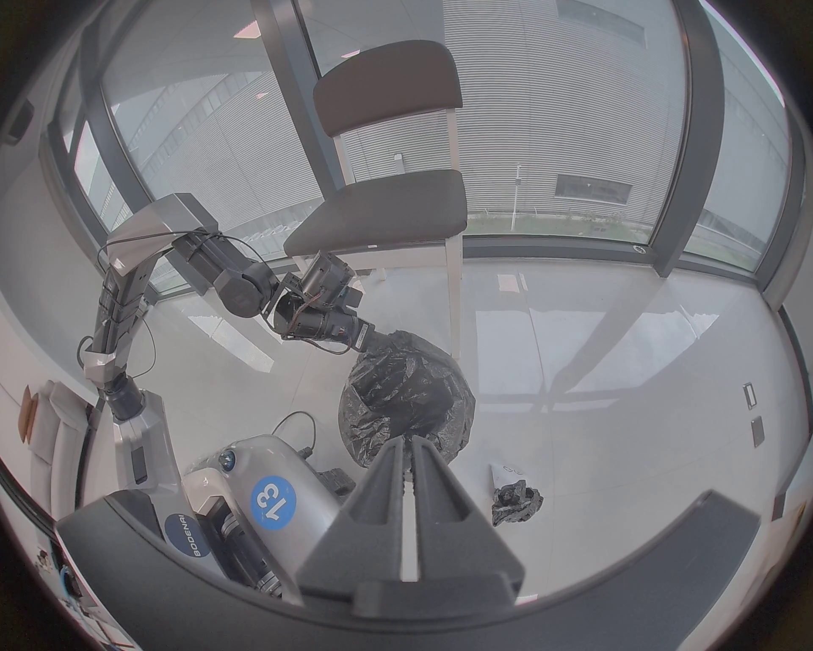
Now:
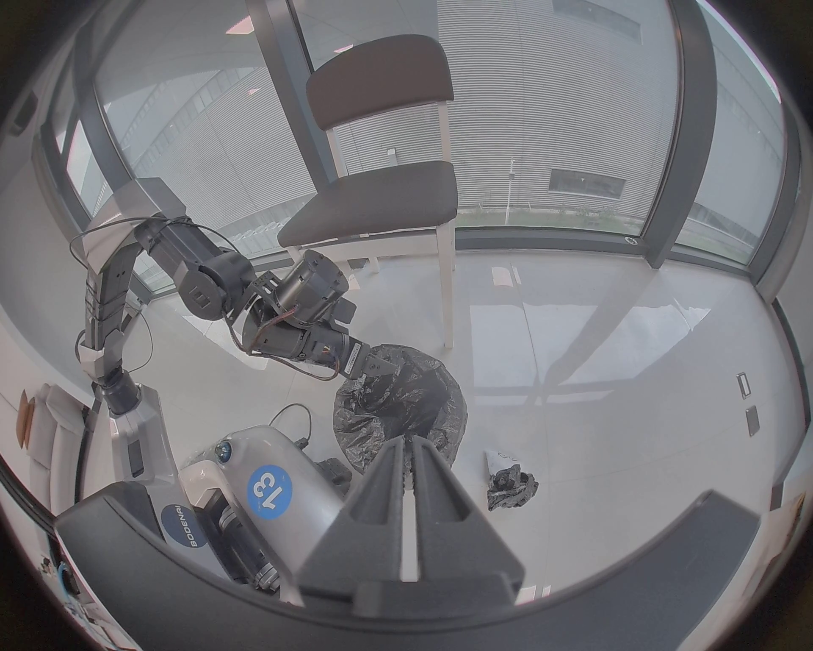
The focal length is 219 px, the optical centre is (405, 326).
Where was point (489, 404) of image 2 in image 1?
[494, 412]
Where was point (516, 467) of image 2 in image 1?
[521, 482]
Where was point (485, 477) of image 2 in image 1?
[490, 491]
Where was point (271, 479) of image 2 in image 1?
[274, 490]
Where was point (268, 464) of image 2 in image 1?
[272, 475]
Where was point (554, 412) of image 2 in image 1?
[560, 422]
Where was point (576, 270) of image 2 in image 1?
[583, 277]
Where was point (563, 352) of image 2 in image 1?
[569, 361]
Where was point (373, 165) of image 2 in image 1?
[380, 171]
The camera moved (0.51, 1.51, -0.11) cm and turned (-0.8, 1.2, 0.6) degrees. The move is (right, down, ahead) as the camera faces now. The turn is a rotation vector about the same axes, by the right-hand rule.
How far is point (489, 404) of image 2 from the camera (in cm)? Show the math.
Same point in image 1: (494, 412)
Lens distortion: small
Without the rotation = (494, 412) rotated by (0.8, -1.2, -0.6) degrees = (489, 407)
Parallax in y = 407 − 404 = 3 px, too small to triangulate
Depth by eye ≈ 55.7 cm
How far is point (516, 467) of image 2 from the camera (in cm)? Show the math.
Same point in image 1: (521, 482)
Lens distortion: too large to triangulate
Depth by eye ≈ 34.6 cm
